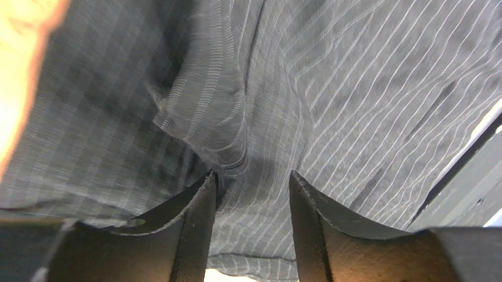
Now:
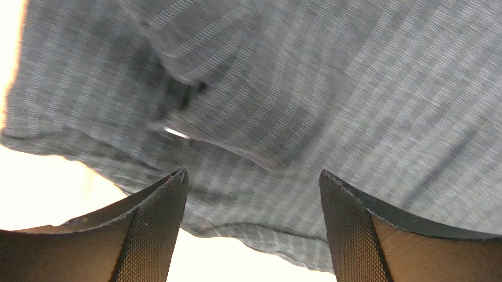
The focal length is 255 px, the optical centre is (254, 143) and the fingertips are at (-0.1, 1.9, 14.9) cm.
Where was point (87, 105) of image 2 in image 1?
[96, 174]
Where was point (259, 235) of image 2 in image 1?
[234, 263]
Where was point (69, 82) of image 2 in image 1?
[80, 155]
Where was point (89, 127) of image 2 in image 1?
[98, 193]
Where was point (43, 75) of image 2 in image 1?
[55, 150]
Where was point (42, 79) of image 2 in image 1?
[54, 154]
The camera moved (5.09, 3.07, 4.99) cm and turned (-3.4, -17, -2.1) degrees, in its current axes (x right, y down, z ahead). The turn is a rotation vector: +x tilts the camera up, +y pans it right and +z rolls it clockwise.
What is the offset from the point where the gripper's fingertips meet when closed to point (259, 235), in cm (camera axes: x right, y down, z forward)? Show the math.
Match in image 1: (234, 263)
Lens distortion: small
With the camera's turn undone = (234, 263) rotated by (3.4, 17, 2.1) degrees = (306, 248)
Shift in x = 306 - 259 = 47 px
Pixels from centre = 306 - 254 = 52 px
Depth = (focal length * move right - pixels from centre * move ahead) / shift = (255 * 5.09 - 52 * 4.99) / 47 = (1297.95 - 259.48) / 47 = 1038.47 / 47 = 22.1 cm
Right of the camera = (x - centre x) * depth / focal length = (259 - 254) * 22.1 / 255 = 0.4 cm
Down from the camera = (y - centre y) * depth / focal length = (235 - 143) * 22.1 / 255 = 8.0 cm
Offset = (right, down, depth) - fingertips = (0.4, 8.0, 22.1) - (-0.1, 1.9, 14.9) = (0.5, 6.1, 7.2) cm
Is that point where the fingertips would close? no
